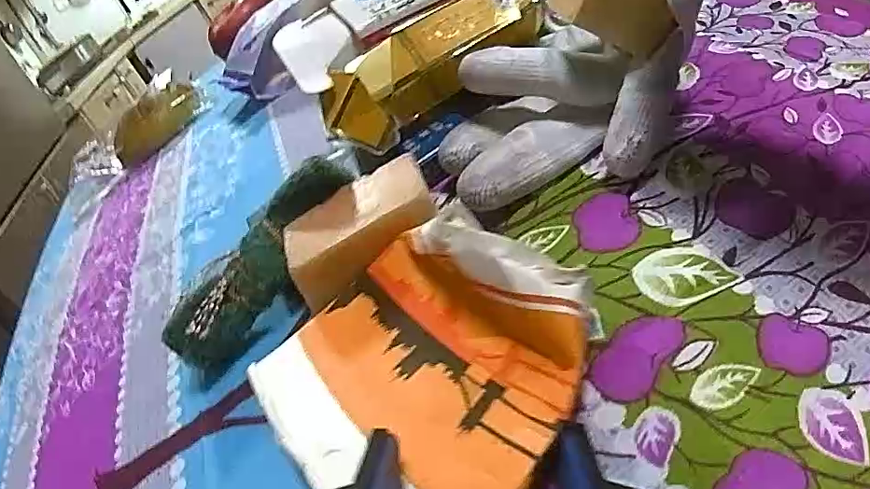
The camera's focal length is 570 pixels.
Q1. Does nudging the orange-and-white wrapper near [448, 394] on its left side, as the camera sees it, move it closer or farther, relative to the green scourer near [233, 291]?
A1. farther

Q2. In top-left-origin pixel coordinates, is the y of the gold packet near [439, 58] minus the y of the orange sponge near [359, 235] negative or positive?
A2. negative

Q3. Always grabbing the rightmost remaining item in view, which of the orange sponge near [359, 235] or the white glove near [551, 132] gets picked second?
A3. the orange sponge

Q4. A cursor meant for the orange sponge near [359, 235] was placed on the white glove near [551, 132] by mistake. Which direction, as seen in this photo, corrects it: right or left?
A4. left

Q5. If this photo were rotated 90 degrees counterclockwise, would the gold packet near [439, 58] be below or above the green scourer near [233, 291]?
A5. above

